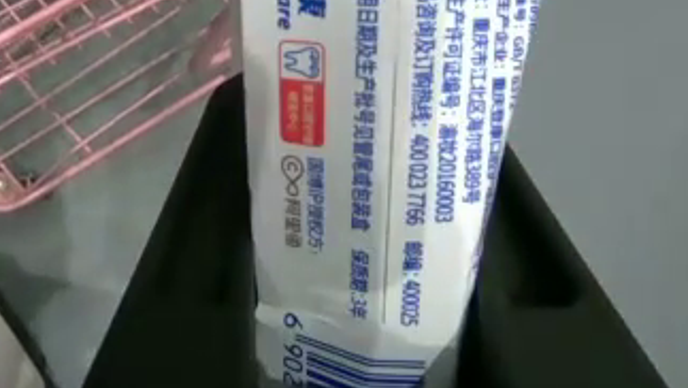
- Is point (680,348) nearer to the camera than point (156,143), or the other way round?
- point (156,143)
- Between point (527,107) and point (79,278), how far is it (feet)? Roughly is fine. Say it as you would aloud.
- three feet
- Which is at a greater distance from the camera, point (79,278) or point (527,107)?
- point (527,107)
